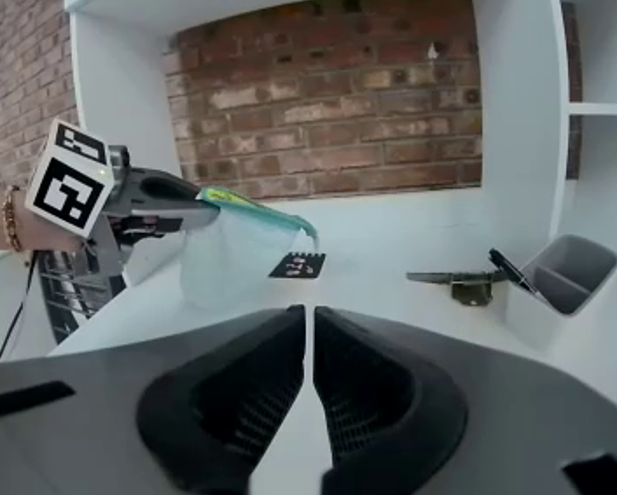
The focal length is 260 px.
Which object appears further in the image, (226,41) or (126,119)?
(226,41)

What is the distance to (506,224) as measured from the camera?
41.3cm

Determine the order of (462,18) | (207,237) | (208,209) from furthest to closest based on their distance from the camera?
(462,18)
(207,237)
(208,209)

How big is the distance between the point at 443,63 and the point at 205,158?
0.635m

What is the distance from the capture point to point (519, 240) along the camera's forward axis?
0.373m

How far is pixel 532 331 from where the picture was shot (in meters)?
0.249

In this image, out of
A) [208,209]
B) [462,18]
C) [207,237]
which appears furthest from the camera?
[462,18]

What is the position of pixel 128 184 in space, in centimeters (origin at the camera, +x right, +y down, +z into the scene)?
(-19.3, -5.9, 24.6)

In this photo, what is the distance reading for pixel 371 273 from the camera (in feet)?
1.429

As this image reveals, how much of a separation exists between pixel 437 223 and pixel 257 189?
440 mm

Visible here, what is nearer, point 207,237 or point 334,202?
point 207,237

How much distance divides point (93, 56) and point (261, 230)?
1.397 feet

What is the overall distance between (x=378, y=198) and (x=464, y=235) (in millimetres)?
191

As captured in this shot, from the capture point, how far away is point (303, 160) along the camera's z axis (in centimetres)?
60.8

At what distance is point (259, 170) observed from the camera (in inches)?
25.02

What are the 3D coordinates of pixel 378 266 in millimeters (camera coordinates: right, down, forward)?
(119, 35, 450)

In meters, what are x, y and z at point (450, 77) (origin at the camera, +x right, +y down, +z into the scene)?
(0.326, -0.367, 0.467)

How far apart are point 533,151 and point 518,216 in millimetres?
115

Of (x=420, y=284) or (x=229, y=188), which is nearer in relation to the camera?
(x=420, y=284)

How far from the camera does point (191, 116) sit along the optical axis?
0.590 meters

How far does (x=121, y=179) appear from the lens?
0.233 m

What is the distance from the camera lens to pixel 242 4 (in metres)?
0.362

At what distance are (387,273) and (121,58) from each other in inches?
24.93
